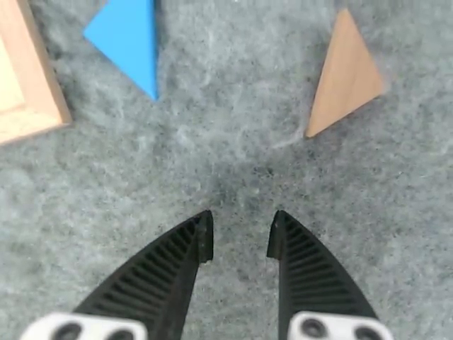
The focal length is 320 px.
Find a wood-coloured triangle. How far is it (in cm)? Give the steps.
Pixel: (347, 74)
Opposite edges: (321, 71), (385, 88)
Size in pixels = sqrt((385 - 321)^2 + (88 - 71)^2) = 66 px
Real size: about 2.5 cm
Depth = focal length * real size / size in pixels = 320 * 2.5 / 66 = 12.1 cm
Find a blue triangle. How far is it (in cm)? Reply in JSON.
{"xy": [127, 39], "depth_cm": 11.7}
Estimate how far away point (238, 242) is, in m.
0.138
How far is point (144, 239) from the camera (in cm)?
13.4
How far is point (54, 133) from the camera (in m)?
0.126
